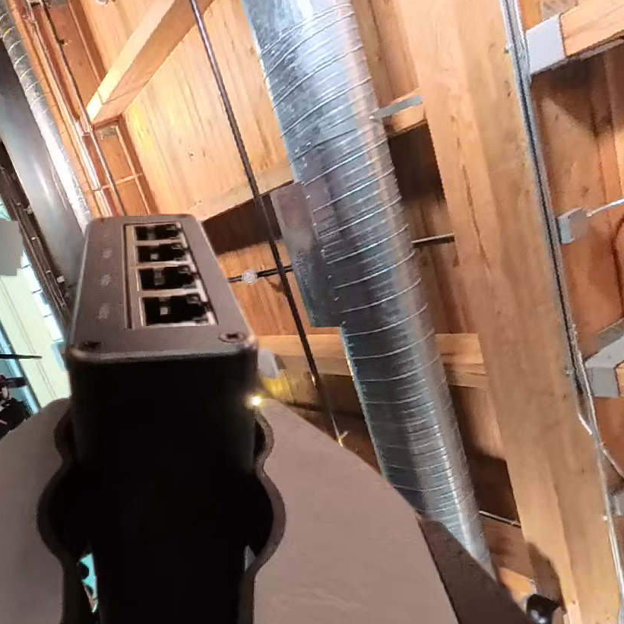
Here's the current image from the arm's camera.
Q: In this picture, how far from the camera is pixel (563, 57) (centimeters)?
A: 259.0 cm.
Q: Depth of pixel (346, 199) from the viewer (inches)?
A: 111.3 in.
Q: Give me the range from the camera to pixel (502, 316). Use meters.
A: 2.787 m.
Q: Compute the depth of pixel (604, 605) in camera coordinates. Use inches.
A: 119.7 in.
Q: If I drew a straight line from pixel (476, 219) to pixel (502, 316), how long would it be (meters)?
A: 0.402 m.
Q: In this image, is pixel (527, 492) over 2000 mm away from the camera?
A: Yes.
